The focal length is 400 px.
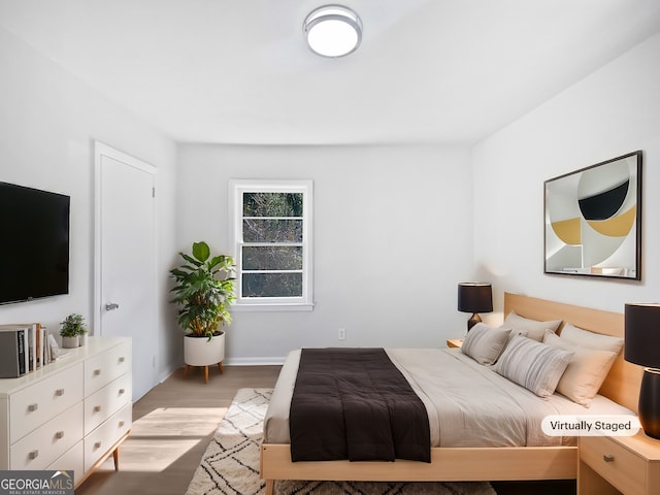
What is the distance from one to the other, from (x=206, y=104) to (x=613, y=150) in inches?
122

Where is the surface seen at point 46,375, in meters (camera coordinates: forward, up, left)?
(1.94, -0.63, 1.38)

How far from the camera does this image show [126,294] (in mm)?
3582

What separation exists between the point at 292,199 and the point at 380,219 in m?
1.12

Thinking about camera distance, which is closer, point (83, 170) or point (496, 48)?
point (496, 48)

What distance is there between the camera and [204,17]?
2.14m

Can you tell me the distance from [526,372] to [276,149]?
362cm

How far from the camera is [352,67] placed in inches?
108

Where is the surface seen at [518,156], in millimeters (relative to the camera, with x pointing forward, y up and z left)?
(3816, 874, -1802)

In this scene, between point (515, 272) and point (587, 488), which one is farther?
point (515, 272)

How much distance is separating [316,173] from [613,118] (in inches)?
121

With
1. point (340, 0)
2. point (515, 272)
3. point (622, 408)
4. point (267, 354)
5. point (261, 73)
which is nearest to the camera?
point (340, 0)

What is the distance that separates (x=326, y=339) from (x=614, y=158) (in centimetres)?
346

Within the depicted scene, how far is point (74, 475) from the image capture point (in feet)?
6.98

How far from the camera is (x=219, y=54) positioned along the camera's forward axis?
2561 mm

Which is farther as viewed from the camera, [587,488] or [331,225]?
[331,225]

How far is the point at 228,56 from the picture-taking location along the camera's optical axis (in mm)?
2588

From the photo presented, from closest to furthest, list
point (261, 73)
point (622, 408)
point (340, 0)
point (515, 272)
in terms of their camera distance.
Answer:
point (340, 0) → point (622, 408) → point (261, 73) → point (515, 272)

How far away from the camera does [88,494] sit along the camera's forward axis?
2.34 metres

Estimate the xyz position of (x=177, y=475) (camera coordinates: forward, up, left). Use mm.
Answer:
(2529, -1449, 965)

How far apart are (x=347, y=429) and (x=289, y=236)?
122 inches

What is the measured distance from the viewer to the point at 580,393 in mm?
2389

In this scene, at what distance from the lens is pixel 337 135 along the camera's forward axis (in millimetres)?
4418
